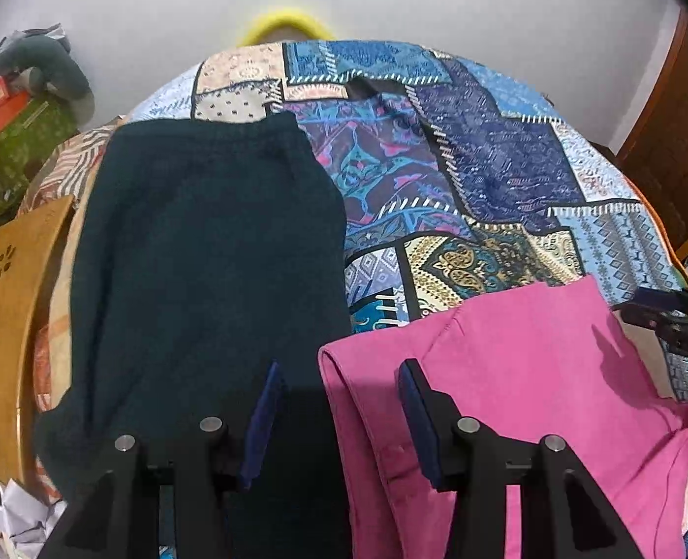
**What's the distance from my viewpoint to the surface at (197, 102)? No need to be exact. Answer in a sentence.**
The surface at (197, 102) sits 33 centimeters from the camera.

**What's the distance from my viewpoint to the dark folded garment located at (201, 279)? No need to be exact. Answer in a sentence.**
The dark folded garment located at (201, 279) sits 16 centimeters from the camera.

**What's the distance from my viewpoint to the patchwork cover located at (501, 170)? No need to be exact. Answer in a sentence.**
The patchwork cover located at (501, 170) sits 33 centimeters from the camera.

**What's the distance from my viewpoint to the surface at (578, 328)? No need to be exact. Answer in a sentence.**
The surface at (578, 328) sits 17 centimeters from the camera.

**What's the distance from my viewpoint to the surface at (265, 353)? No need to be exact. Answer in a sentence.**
The surface at (265, 353) sits 14 centimeters from the camera.

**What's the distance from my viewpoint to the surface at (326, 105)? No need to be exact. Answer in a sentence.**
The surface at (326, 105) sits 35 centimeters from the camera.

